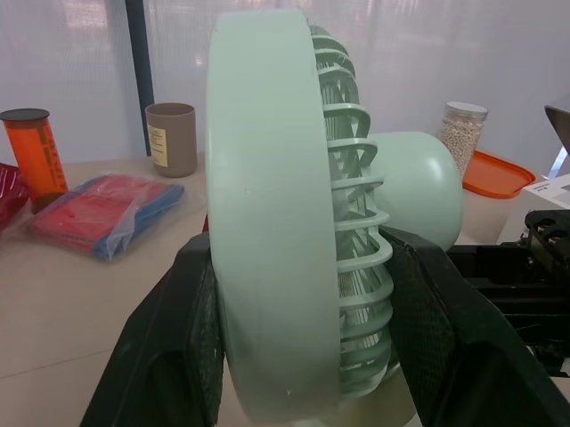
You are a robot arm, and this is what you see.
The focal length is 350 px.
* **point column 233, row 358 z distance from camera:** 72 millimeters
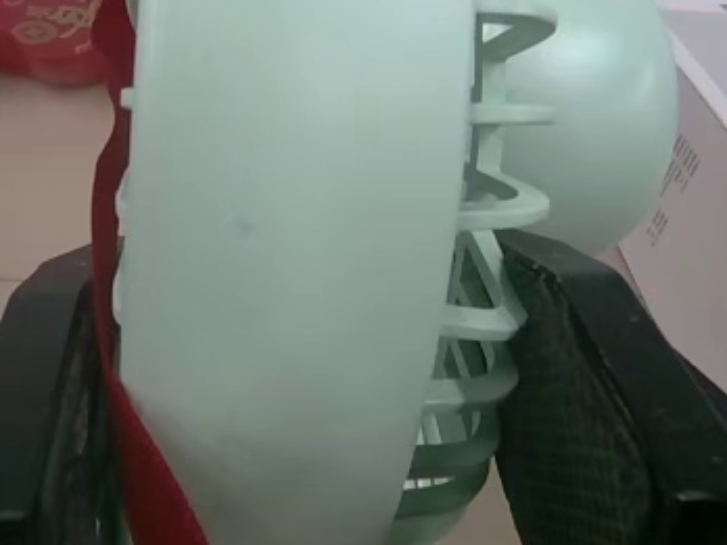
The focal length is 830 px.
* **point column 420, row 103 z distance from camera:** 63 millimeters
